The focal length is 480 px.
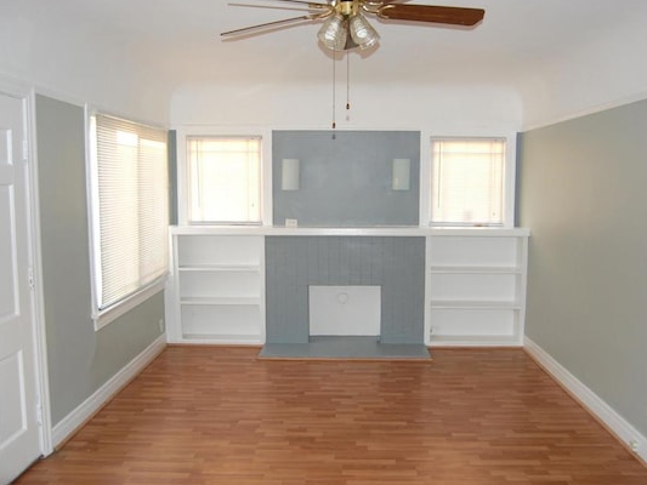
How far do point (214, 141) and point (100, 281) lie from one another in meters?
2.04

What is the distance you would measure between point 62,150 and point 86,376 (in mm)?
1536

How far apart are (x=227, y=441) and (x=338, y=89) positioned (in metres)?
3.30

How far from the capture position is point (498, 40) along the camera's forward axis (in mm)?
3322

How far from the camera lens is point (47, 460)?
9.67 ft

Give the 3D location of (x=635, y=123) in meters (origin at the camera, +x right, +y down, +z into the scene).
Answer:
(1.94, -0.74, 2.91)

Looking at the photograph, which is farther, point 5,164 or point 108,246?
point 108,246

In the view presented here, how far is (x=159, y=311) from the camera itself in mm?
4828

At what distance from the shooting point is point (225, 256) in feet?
16.9

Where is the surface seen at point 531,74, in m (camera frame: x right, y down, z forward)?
(1.85, -1.49, 4.20)

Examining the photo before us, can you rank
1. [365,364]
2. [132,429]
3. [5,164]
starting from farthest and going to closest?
1. [365,364]
2. [132,429]
3. [5,164]

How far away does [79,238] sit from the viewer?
10.9ft

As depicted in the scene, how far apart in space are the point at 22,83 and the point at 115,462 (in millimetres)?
2213

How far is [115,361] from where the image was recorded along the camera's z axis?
3.87 meters

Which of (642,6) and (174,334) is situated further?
(174,334)

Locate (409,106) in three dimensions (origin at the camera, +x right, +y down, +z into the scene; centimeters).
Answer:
(87, -138, 483)

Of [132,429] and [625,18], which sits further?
[132,429]

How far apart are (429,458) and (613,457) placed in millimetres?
1119

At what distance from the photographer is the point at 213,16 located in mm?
2961

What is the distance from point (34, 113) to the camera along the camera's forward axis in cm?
281

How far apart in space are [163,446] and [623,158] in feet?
11.4

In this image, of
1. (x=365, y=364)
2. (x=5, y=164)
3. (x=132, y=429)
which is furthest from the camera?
(x=365, y=364)

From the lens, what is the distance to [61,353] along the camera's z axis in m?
3.12
